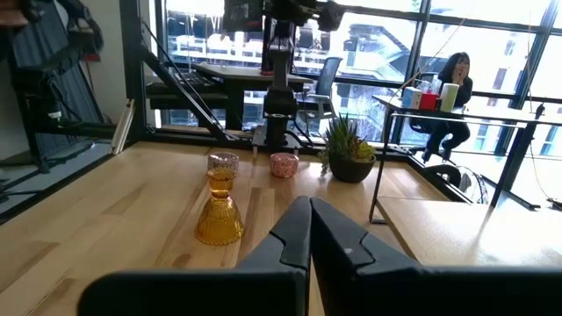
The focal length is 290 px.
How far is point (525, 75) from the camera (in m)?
3.550
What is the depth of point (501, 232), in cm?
39.6
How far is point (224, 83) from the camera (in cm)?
126.0
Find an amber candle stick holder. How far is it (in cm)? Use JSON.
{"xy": [219, 229], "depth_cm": 38.4}
